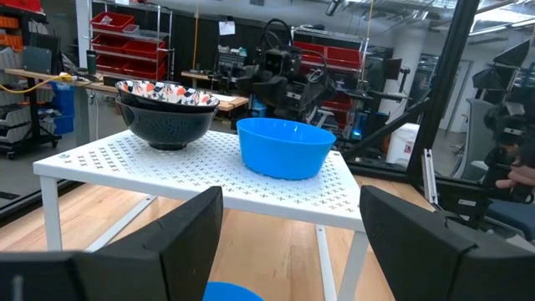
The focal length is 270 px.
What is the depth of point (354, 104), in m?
3.392
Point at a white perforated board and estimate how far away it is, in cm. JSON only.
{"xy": [115, 162], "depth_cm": 27.1}
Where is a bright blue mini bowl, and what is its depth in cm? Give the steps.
Location: (285, 145)
Opposite edges: (240, 142), (326, 156)
Apparent span = sqrt((326 - 240)^2 + (156 - 142)^2) = 87 px
Real span ≈ 9.5 cm
Depth = focal length * real span / apparent span = 270 * 9.5 / 87 = 29.5 cm
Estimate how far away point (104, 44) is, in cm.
347.5
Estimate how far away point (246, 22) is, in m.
3.419
